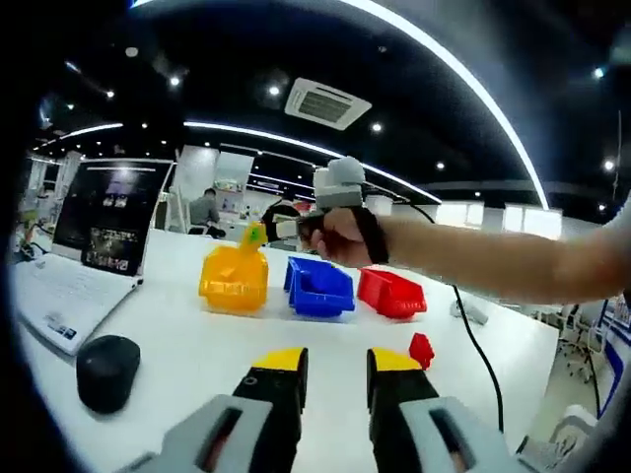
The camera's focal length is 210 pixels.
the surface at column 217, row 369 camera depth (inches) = 6.8
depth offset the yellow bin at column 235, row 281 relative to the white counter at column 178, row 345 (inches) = 5.6
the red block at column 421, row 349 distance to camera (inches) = 10.4
